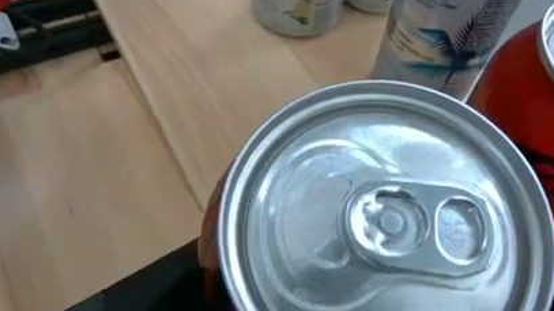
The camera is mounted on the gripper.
Need the camera-distance difference: the spot at (36, 87) minus the spot at (496, 226). A rough figure will do. Reply in plain English. Answer: Measured from the camera, the spot at (36, 87) sits behind the spot at (496, 226) by 37 cm.
Order the spot at (385, 97) and the spot at (187, 21) by distance to the camera: which is closest? Reply in plain English. Answer: Looking at the spot at (385, 97) and the spot at (187, 21), what sits nearer the lens is the spot at (385, 97).
Give the depth of the spot at (68, 12) relative to the camera. A rough figure will do. Reply in plain English. Answer: Measured from the camera, the spot at (68, 12) is 48 cm away.
Based on this photo, what's the distance between the spot at (496, 226) and the spot at (187, 21)? A rough figure will do. Reply in plain English. Answer: The actual distance between the spot at (496, 226) and the spot at (187, 21) is close to 25 cm.
